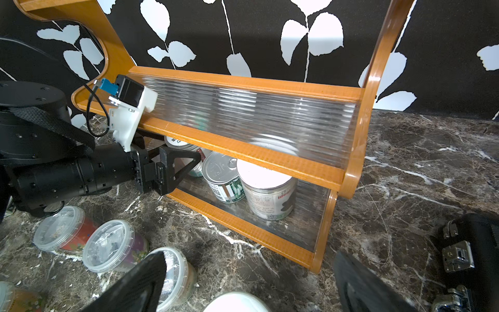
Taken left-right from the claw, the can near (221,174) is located 44 mm to the left.
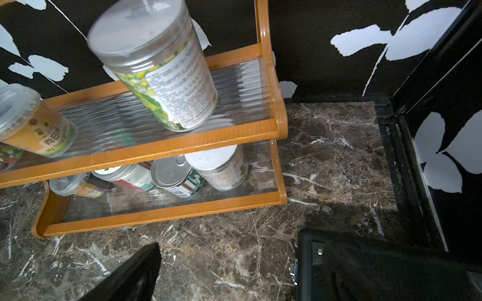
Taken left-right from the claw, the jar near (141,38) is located 73 mm to the left.
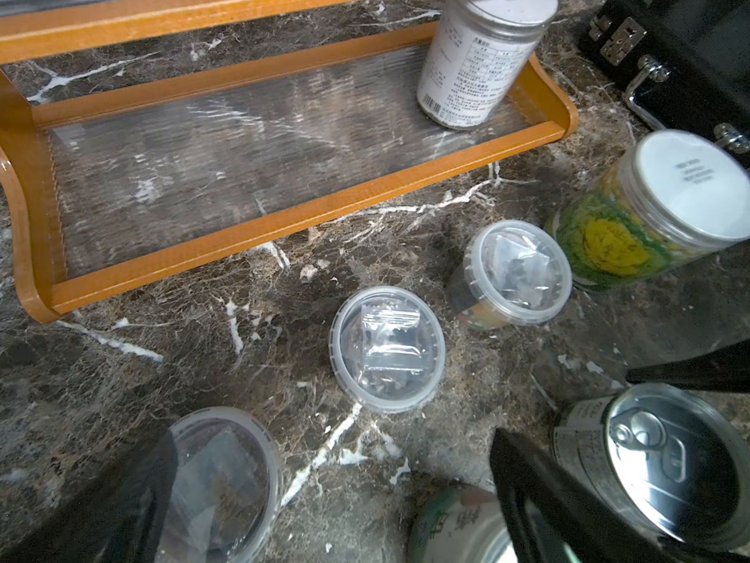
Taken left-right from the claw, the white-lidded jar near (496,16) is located 119 mm to the right.
